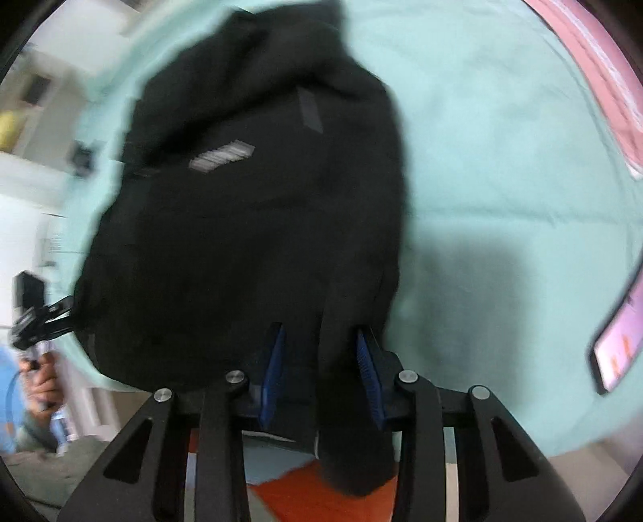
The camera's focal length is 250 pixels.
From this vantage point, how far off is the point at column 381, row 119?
Looks like 18.8 centimeters.

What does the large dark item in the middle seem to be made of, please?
It seems to be made of soft fabric.

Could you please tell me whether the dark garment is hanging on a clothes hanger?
No, it is lying on a flat, light teal surface.

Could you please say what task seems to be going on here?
Handling or folding a garment

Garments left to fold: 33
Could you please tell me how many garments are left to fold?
33 garments

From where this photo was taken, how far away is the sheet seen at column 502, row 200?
I'd estimate 16.5 centimeters.

